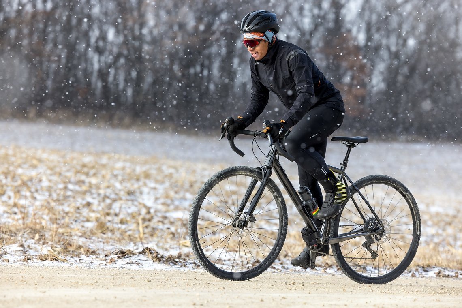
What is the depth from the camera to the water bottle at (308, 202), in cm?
786.3
